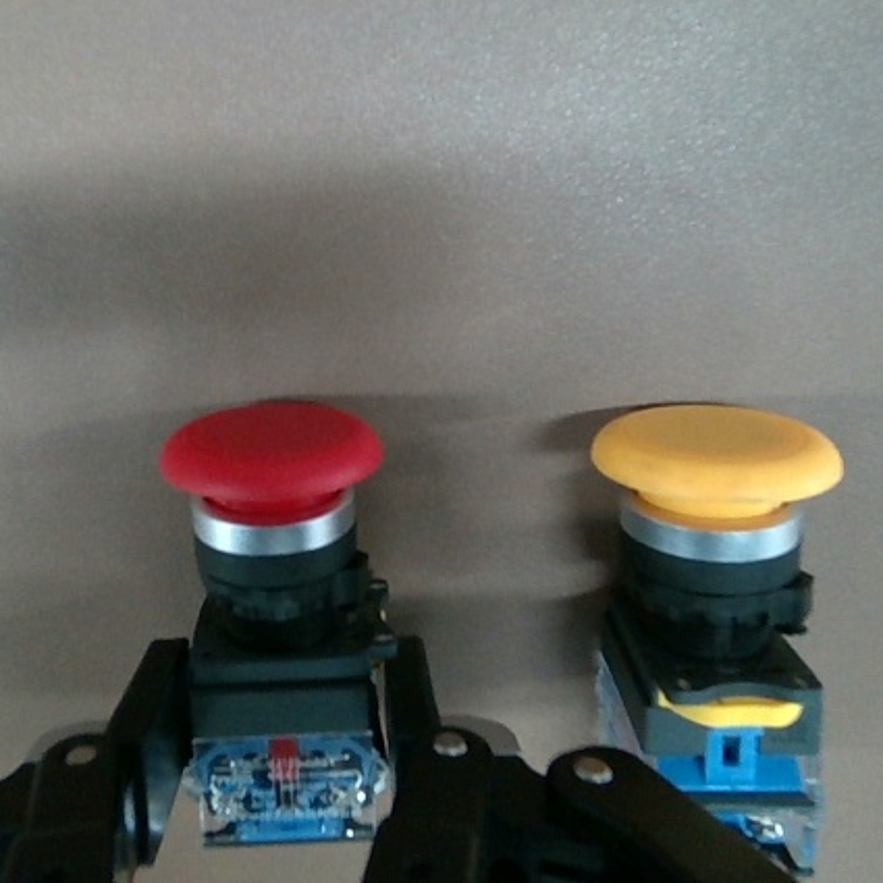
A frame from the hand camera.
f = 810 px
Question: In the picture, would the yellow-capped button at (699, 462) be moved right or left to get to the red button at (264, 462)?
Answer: Left.

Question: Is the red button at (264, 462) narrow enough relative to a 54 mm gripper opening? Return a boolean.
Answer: True

